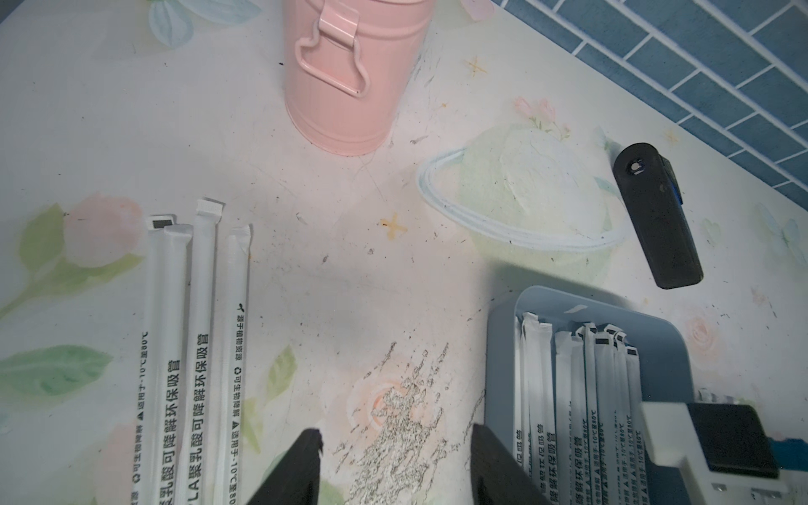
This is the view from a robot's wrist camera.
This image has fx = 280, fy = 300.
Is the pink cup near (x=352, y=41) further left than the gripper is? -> Yes
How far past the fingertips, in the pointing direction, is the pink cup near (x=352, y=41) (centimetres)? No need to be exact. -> About 12 centimetres
